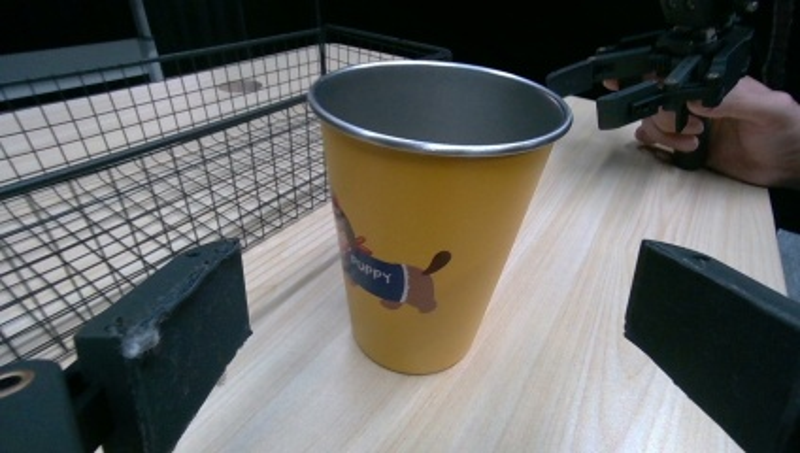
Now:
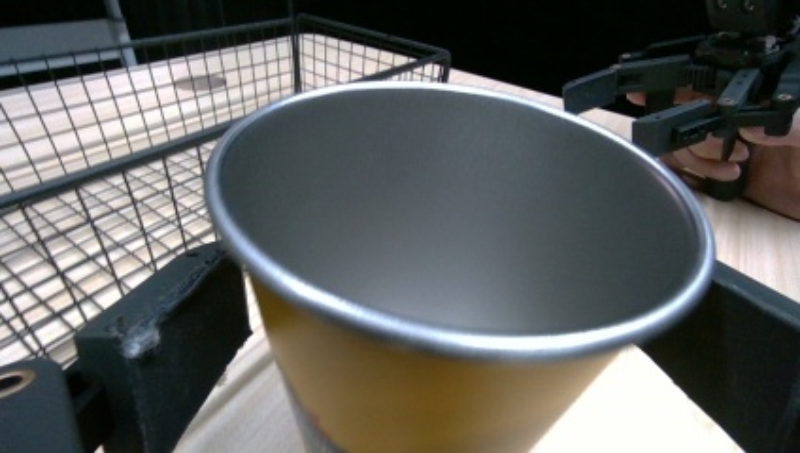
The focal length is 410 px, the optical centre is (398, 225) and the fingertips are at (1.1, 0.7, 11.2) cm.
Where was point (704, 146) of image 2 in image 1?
[665, 121]
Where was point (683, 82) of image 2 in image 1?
[649, 69]
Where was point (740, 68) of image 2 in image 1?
[687, 55]
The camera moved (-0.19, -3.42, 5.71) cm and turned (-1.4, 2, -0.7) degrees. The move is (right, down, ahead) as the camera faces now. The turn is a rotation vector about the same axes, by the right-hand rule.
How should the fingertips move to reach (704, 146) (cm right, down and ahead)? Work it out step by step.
In image 1: (665, 121)
Lens distortion: small
Without the rotation = (665, 121) rotated by (1.4, -2, 0.7) degrees = (648, 116)
Parallax in x = 648 - 704 = -56 px
Pixels from centre = 648 - 398 = 250 px
Depth = (focal length * move right - pixels from centre * move ahead) / parallax = (410 * (-0.19) - 250 * 5.71) / (-56) = (-77.9 - 1427.5) / (-56) = -1505.4 / (-56) = 26.9 cm
Right of the camera ~ 20.3 cm
Down from the camera ~ -5.3 cm
From the fingertips = (right, down, depth) - fingertips = (20.3, -5.3, 26.9) - (1.1, 0.7, 11.2) = (19.2, -6.0, 15.7) cm
If I closed now, would that point be between the fingertips? no
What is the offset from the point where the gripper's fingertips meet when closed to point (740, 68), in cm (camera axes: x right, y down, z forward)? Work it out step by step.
In image 1: (687, 55)
Lens distortion: small
Without the rotation = (687, 55) rotated by (1.4, -2, 0.7) degrees = (671, 51)
Parallax in x = 671 - 740 = -69 px
Pixels from centre = 671 - 398 = 273 px
Depth = (focal length * move right - pixels from centre * move ahead) / parallax = (410 * (-0.19) - 273 * 5.71) / (-69) = (-77.9 - 1558.83) / (-69) = -1636.73 / (-69) = 23.7 cm
Right of the camera ~ 20.0 cm
Down from the camera ~ -9.2 cm
From the fingertips = (right, down, depth) - fingertips = (20.0, -9.2, 23.7) - (1.1, 0.7, 11.2) = (18.9, -9.9, 12.5) cm
If I closed now, would that point be between the fingertips? no
